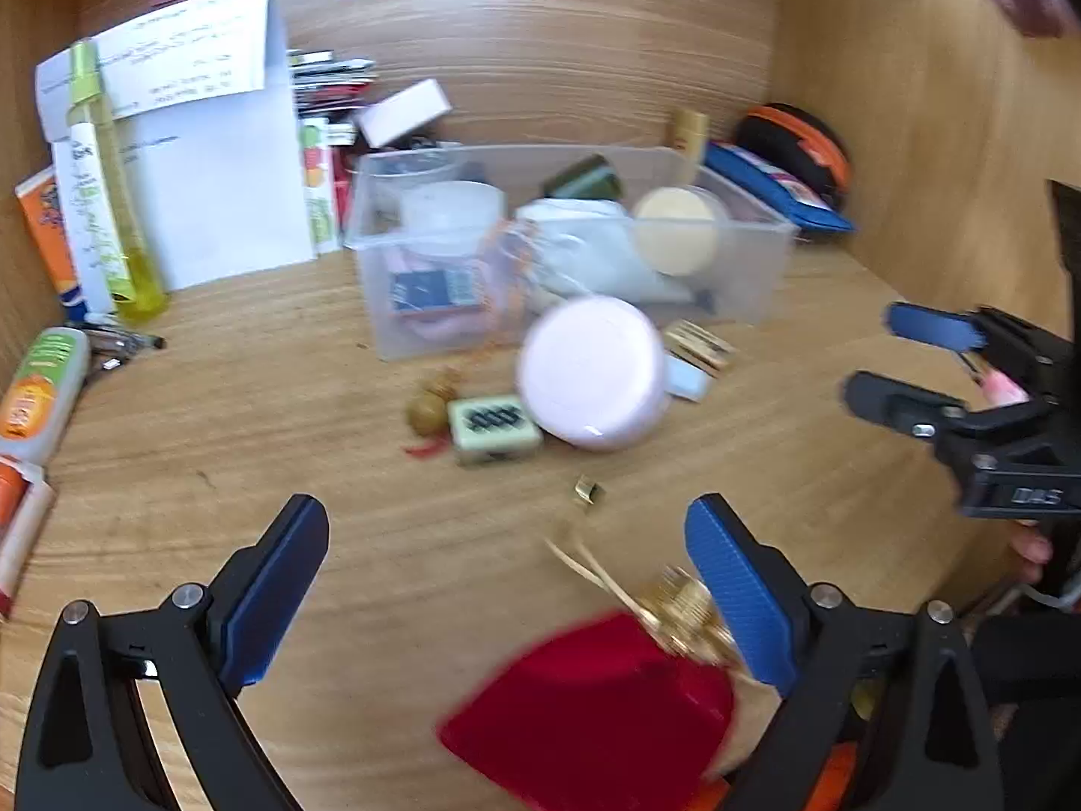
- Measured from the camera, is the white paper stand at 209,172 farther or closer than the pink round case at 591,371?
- Farther.
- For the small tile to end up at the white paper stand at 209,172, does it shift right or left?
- Left.
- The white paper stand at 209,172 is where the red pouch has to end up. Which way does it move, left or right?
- Left.
